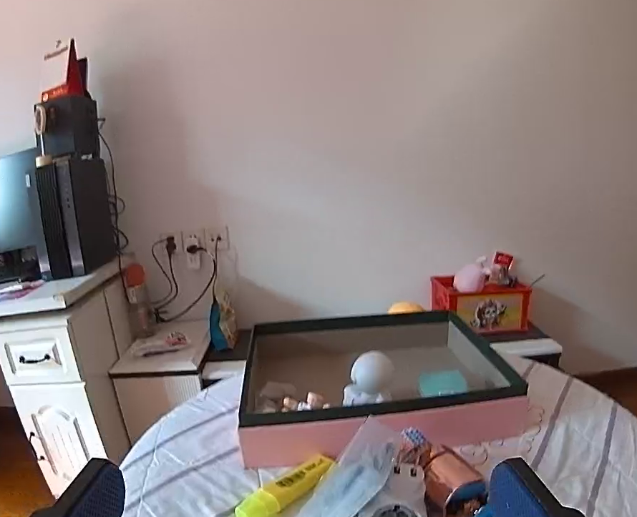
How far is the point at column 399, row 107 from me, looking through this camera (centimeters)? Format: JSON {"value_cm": 152}
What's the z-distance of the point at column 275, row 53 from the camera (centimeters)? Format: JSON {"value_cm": 147}
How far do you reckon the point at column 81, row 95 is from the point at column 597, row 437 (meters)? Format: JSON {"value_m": 1.58}
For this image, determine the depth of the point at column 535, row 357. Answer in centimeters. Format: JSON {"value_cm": 130}
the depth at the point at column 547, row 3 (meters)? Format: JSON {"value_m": 1.47}
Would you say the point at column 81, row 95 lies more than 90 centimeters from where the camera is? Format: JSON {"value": true}
